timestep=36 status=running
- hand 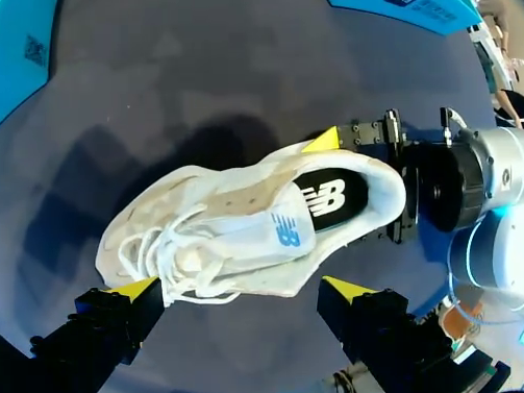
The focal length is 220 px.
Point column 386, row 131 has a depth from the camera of 177 millimeters.
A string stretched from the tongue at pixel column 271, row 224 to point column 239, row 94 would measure 152 millimeters.
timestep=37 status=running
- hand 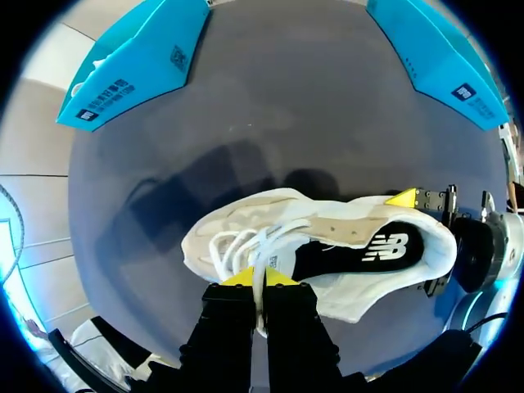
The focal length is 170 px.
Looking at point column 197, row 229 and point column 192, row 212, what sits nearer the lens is point column 197, row 229.
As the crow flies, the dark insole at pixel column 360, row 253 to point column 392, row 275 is 46 millimeters.
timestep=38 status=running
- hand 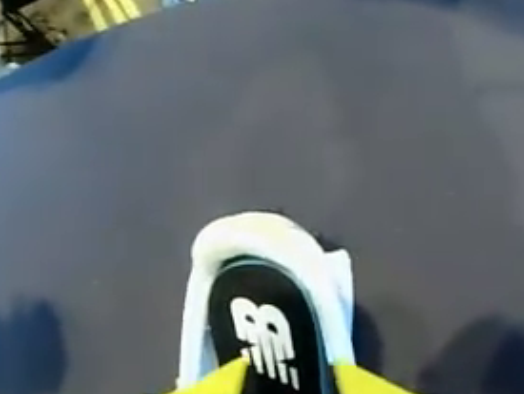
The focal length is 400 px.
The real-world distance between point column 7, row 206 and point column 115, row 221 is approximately 166 millimeters.
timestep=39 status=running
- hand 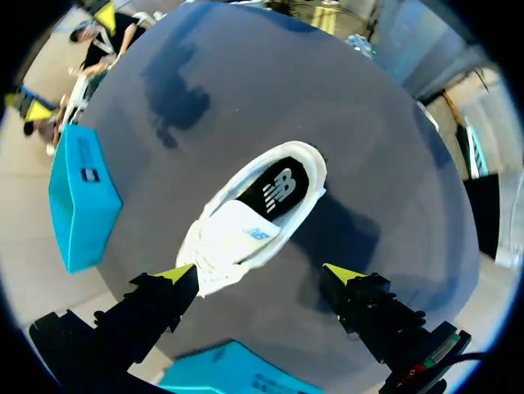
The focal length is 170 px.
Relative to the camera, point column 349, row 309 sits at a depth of 63 millimeters.
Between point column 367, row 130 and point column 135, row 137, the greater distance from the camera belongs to point column 135, row 137.
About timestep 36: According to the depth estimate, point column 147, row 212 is 165 millimeters from the camera.
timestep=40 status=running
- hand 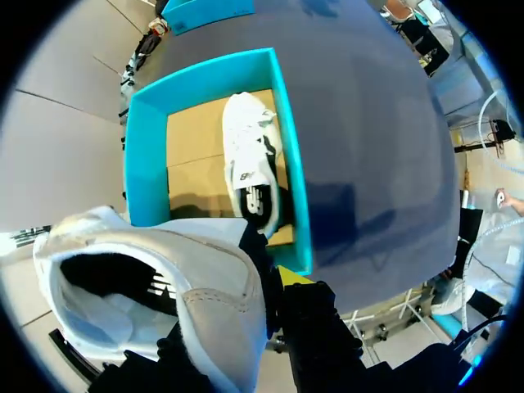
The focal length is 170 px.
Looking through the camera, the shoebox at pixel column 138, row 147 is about 275 millimeters away.
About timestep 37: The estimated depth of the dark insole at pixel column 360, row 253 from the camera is 156 millimeters.
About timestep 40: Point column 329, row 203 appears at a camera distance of 351 millimeters.
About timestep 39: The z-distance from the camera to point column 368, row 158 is 241 millimeters.
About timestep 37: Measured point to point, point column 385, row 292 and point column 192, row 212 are 249 millimeters apart.
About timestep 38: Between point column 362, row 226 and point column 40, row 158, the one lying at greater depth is point column 40, row 158.
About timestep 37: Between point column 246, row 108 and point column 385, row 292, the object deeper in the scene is point column 246, row 108.
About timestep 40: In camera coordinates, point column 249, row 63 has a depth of 244 millimeters.
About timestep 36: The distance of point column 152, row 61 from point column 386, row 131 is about 254 millimeters.
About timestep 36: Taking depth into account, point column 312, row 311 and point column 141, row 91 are 360 millimeters apart.
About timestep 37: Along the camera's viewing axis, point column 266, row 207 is 164 millimeters out.
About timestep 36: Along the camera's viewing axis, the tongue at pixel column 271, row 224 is 140 millimeters out.
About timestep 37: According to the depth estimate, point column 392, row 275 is 124 millimeters from the camera.
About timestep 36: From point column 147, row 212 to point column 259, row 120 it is 146 millimeters.
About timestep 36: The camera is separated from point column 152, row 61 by 190 millimeters.
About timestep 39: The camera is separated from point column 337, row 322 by 251 millimeters.
